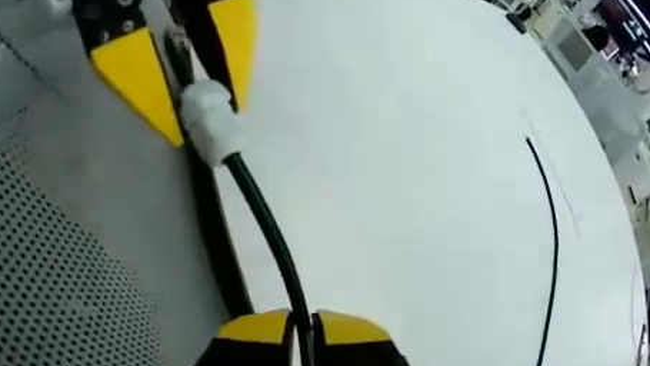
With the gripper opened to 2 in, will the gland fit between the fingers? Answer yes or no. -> yes
